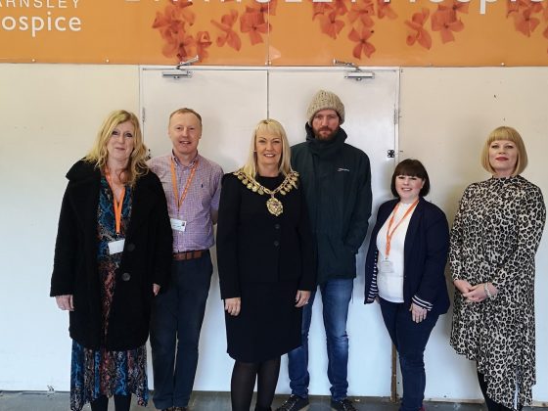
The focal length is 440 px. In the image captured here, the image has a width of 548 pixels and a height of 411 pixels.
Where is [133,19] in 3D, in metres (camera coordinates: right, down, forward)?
(-0.88, -1.17, 2.74)

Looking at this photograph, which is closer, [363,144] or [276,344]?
[276,344]

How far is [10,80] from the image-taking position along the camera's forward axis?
2787 mm

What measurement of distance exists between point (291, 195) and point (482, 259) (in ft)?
3.28

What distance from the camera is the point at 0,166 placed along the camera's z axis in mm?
2823

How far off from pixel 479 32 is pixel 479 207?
4.07 ft

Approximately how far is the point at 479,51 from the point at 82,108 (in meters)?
2.52

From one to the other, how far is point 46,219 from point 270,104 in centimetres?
162

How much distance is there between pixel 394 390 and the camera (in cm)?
280

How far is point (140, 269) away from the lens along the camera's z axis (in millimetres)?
2005

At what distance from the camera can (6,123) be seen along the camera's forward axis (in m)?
2.81

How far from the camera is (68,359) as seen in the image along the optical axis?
2.86 metres

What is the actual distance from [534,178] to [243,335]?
6.76ft

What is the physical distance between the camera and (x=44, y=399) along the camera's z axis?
2.78m

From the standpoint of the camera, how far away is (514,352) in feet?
6.91

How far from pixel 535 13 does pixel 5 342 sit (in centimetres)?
397

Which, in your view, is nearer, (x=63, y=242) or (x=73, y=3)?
(x=63, y=242)

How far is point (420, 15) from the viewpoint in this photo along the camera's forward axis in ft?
8.86

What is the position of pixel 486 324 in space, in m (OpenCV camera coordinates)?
(1.05, 0.59, 2.16)

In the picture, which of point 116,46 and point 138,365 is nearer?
point 138,365

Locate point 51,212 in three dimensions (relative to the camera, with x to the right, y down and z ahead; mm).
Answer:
(-1438, 47, 2825)
